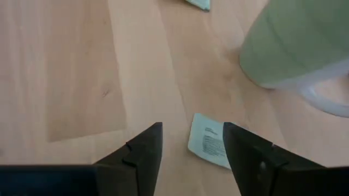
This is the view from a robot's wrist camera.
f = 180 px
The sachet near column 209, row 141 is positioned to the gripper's right.
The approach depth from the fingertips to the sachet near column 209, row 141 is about 2.2 cm.
